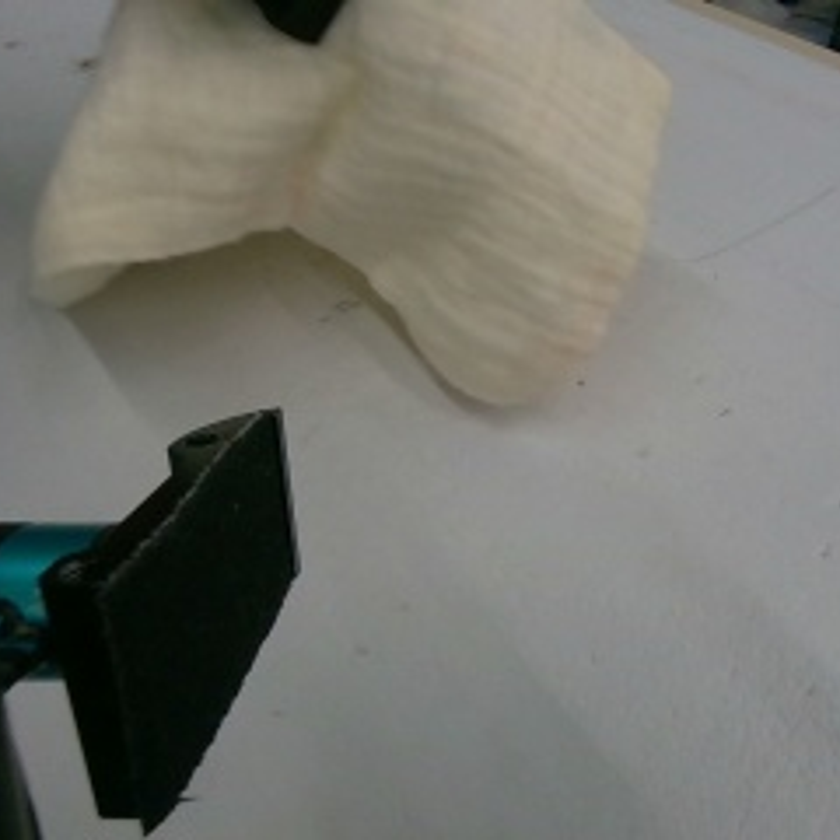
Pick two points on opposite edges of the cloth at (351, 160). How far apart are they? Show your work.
Physical size ≈ 15.0 cm
Edge pixels: (85, 100), (645, 228)
Apparent size = √((645 - 85)² + (228 - 100)²) = 574 px
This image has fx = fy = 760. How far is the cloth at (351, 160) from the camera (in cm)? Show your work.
Distance from the camera = focal length · physical size / apparent size = 760 · 15.0 / 574 = 19.9 cm
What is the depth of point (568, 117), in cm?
20.1
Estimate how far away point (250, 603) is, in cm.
8.8
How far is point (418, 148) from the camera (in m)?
0.202
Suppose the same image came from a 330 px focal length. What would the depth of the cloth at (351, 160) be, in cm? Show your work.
Distance from the camera = focal length · physical size / apparent size = 330 · 15.0 / 574 = 8.6 cm
